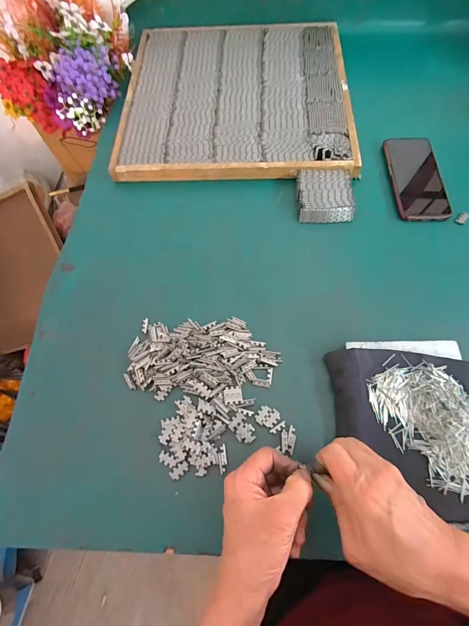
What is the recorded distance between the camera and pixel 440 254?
455 millimetres

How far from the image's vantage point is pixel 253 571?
9.56 inches

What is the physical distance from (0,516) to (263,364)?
326mm

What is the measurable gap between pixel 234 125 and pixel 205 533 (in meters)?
0.584

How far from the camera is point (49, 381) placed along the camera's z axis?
1.297 ft

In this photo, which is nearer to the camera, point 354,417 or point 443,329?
point 354,417

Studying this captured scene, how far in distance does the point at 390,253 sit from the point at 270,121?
0.299m

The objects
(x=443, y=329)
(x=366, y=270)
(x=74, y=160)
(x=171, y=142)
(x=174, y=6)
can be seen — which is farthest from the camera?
(x=74, y=160)

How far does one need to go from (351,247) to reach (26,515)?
20.91 inches

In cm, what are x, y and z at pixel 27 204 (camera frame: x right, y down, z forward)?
(-51.4, -26.8, 77.8)

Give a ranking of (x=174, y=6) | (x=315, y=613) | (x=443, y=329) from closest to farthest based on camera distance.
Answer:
(x=315, y=613)
(x=443, y=329)
(x=174, y=6)

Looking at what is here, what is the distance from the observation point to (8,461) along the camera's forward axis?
0.354 m

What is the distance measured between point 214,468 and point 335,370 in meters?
0.179

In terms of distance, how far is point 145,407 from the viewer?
380mm

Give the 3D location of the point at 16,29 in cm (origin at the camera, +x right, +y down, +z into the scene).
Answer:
(-39.6, -51.4, 57.0)

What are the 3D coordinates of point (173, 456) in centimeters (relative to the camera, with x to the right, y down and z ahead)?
(-6.9, 16.1, 35.3)

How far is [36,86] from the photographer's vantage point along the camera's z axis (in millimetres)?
631

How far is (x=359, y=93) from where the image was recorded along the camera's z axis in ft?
2.022

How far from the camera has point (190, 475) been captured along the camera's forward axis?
348mm

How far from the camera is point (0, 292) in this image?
35.00 inches

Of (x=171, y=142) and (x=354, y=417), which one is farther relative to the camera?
(x=171, y=142)

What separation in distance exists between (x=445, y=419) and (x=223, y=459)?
0.822ft
